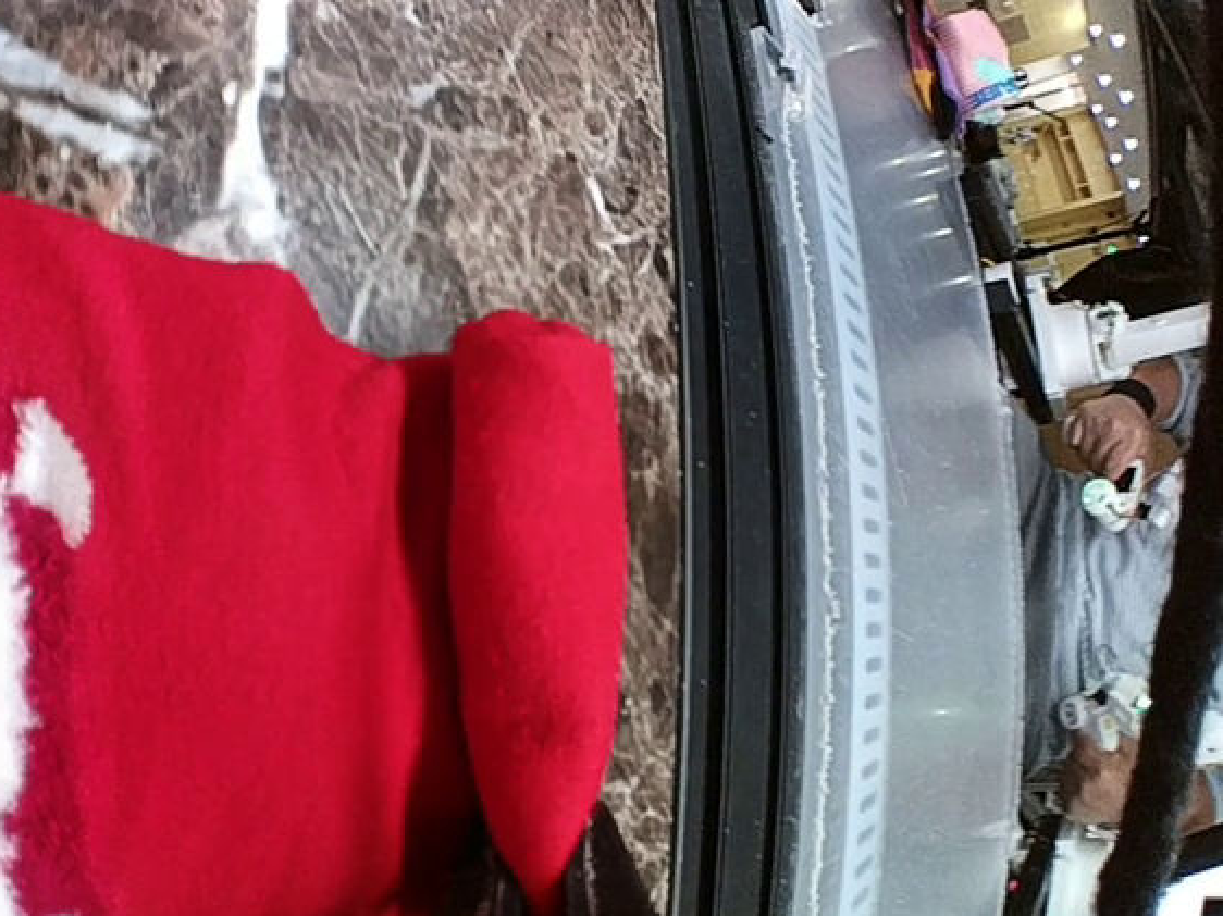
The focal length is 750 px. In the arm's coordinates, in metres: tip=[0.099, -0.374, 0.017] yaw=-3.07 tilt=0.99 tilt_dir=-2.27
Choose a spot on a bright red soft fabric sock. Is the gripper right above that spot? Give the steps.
Bright red soft fabric sock: at (255, 603)
Spot straight below the gripper: (491, 814)
Offset right in the image ~ -0.040 m
Offset up in the image ~ 0.030 m
Image right, in the arm's axes = (cos(yaw), sin(yaw)) = (cos(-3.07), sin(-3.07)) = (-0.997, -0.072)
Image up, in the arm's axes = (-sin(yaw), cos(yaw)) = (0.072, -0.997)
Move = offset right * image right + offset up * image up = -0.040 * (-0.997, -0.072) + 0.030 * (0.072, -0.997) = (0.042, -0.027) m
Target = tip + move = (0.099, -0.374) + (0.042, -0.027) = (0.141, -0.401) m
Distance to move = sqrt(0.042**2 + (-0.027)**2) = 0.050 m
Lined up (within 0.02 m)? 0.050 >= 0.02, so no
